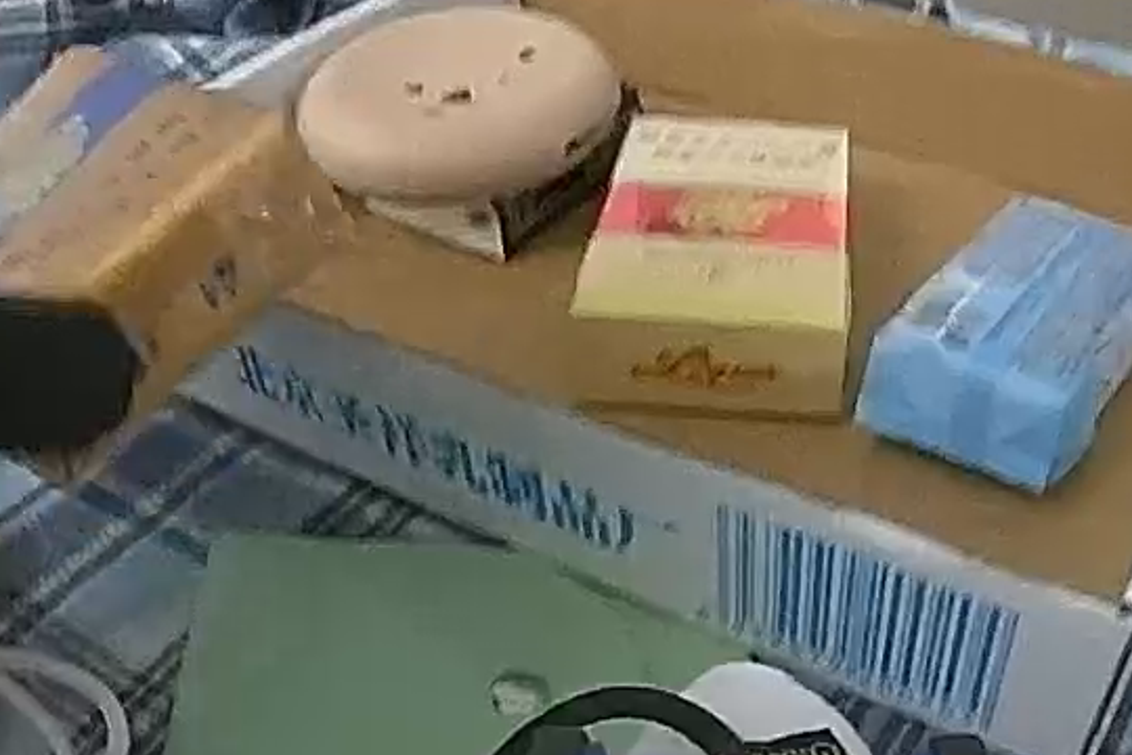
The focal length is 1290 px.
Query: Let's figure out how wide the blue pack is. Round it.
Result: Close to 0.05 m.
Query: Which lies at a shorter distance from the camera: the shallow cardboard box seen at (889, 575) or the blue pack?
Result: The shallow cardboard box is closest.
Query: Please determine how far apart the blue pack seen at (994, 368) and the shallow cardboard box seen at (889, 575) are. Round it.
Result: Approximately 0.07 m.
